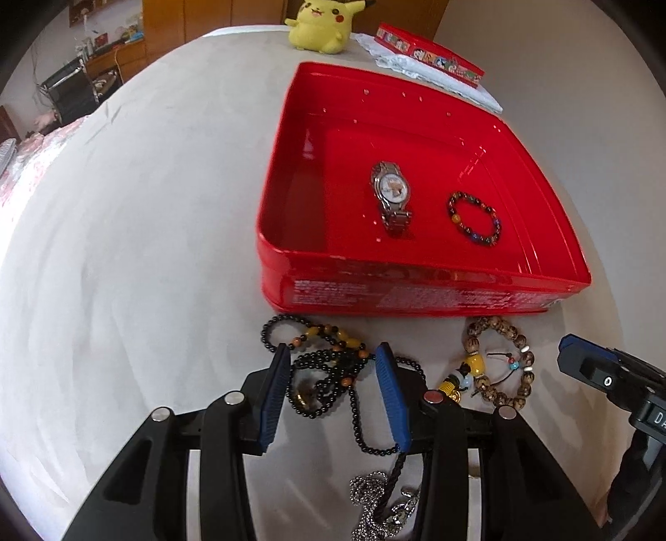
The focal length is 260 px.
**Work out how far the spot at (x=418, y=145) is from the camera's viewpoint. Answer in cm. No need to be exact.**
I'd say 25 cm.

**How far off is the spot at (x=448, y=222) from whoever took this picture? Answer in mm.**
Somewhere near 204 mm.

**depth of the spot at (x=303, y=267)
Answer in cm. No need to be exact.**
10 cm from the camera.

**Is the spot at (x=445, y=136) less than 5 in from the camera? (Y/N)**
N

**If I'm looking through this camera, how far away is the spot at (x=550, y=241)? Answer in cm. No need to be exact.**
Estimated at 18 cm.

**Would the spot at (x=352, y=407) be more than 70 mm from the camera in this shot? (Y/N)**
Y

